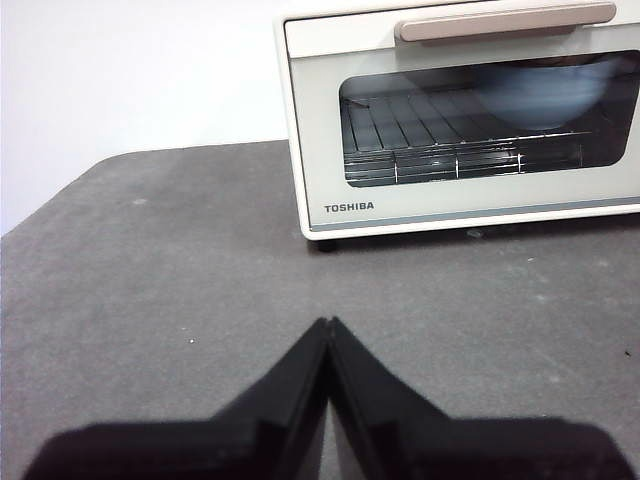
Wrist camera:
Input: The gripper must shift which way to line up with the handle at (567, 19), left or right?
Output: Right
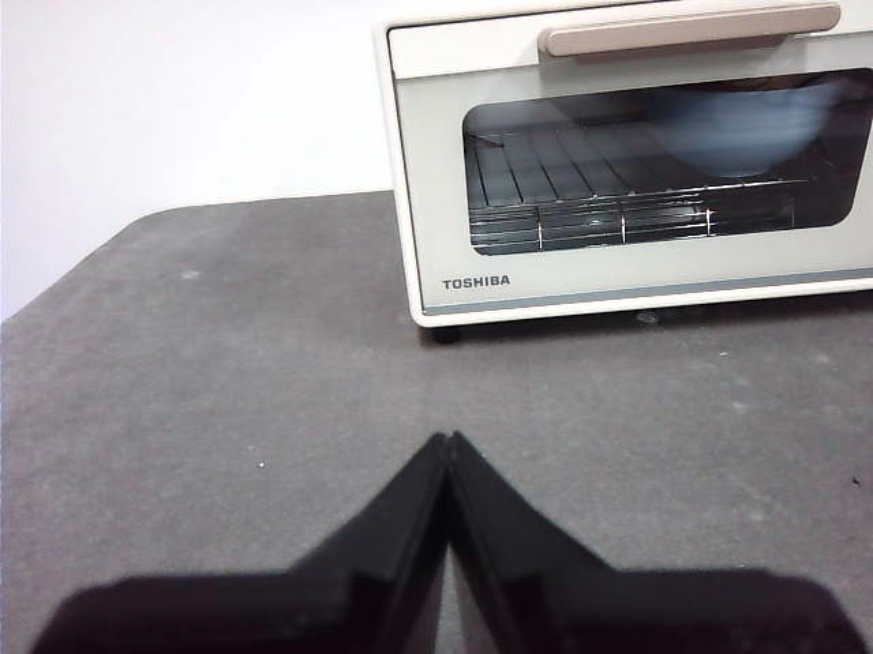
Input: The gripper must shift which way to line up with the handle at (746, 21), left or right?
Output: Right
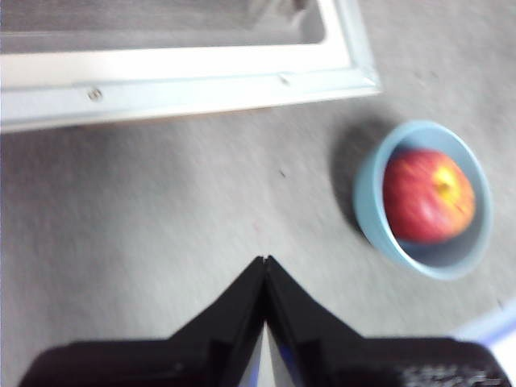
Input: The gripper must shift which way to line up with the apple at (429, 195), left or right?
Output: Right
